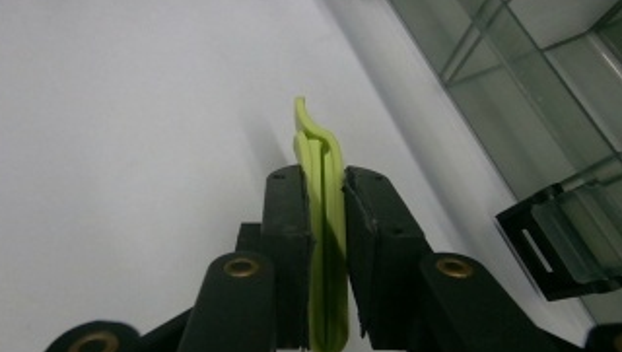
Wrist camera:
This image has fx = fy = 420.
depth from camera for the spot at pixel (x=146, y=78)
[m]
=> 0.140 m.
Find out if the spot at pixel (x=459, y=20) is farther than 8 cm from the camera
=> Yes.
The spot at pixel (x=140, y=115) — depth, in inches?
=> 5.3 in.
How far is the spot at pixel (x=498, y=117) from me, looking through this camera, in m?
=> 0.124 m.
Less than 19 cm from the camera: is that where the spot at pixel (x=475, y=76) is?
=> Yes.
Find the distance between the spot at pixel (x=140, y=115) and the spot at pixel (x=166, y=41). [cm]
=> 3.0 cm.
